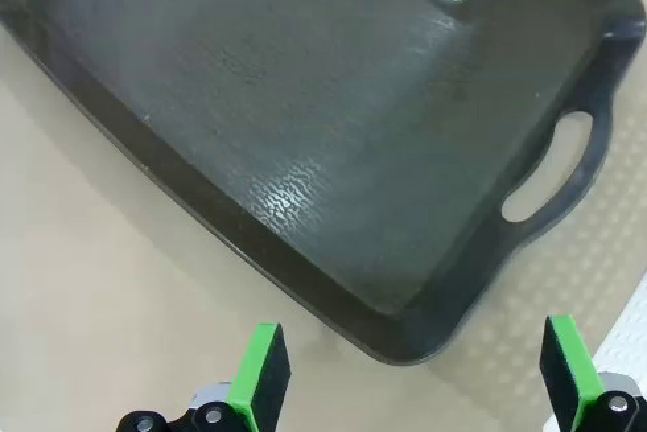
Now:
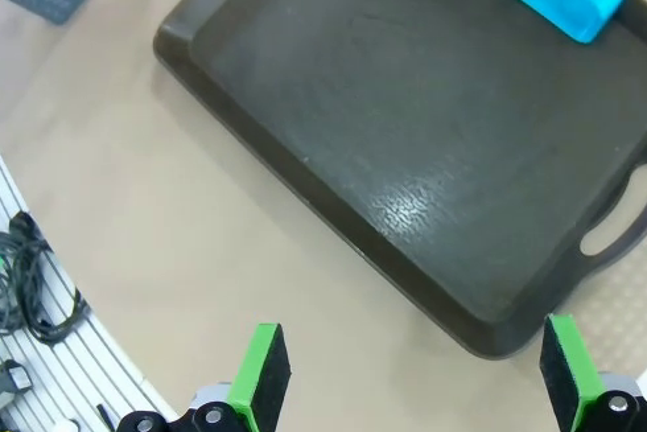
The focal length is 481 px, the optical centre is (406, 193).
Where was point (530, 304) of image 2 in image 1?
[447, 287]
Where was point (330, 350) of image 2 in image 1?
[195, 367]
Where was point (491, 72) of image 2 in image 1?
[382, 6]
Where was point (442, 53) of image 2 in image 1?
out of view
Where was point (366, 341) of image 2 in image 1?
[239, 352]
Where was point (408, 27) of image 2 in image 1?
out of view
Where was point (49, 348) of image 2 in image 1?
out of view
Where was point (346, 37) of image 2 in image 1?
out of view
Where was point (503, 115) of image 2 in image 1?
[397, 56]
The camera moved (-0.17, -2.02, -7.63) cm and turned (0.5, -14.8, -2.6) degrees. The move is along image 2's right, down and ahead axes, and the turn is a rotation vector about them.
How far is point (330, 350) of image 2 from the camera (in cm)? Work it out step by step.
Match in image 1: (195, 367)
Lens distortion: too large to triangulate
Depth by eye ~ 33.9 cm
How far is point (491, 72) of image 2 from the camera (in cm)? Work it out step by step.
Match in image 1: (382, 6)
Lens distortion: too large to triangulate
Depth by eye ~ 35.1 cm
